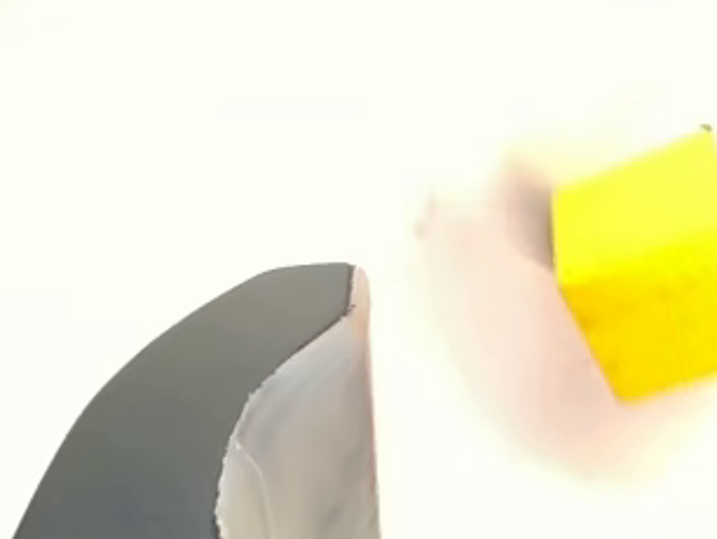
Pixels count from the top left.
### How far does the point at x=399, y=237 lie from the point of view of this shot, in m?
Approx. 0.25 m.

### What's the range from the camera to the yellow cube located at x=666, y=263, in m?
Approx. 0.20 m.

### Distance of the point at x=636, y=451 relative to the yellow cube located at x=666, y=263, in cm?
Approx. 11 cm.

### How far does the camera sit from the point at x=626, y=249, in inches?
Approx. 8 in.

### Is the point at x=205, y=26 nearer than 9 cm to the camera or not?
Nope.

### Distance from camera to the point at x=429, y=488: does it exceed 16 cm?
Yep.

